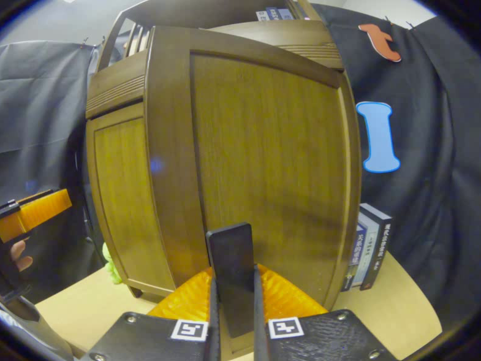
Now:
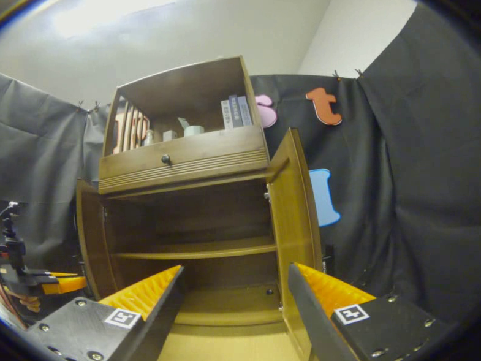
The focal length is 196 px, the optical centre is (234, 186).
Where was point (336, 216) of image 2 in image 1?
[395, 162]
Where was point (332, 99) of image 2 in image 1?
[388, 37]
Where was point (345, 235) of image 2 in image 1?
[402, 189]
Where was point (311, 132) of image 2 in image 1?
[367, 62]
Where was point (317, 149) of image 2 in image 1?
[376, 82]
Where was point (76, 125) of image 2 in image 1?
[80, 60]
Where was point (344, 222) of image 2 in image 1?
[402, 172]
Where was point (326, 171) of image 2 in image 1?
[386, 107]
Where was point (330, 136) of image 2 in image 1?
[389, 71]
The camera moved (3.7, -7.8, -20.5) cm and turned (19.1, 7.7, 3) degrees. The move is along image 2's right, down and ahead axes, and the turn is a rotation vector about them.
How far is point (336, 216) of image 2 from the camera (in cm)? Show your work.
In image 1: (395, 162)
Lens distortion: too large to triangulate
Depth ≈ 84.7 cm
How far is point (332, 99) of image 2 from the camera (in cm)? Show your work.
In image 1: (388, 37)
Lens distortion: too large to triangulate
Depth ≈ 98.2 cm
